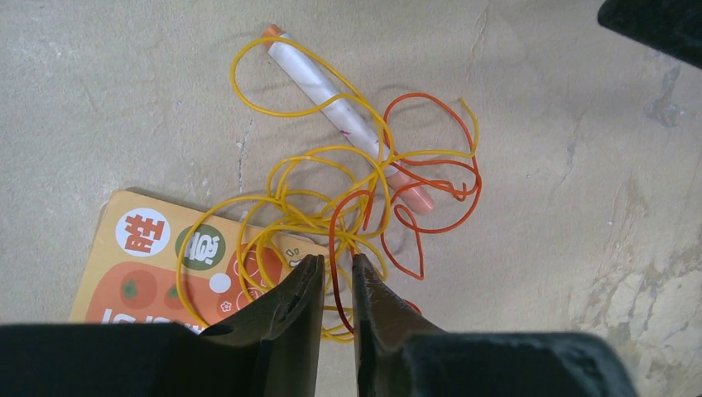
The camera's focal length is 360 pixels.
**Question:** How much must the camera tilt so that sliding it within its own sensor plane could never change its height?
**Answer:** 17°.

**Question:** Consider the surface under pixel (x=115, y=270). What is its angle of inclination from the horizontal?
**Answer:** 3°.

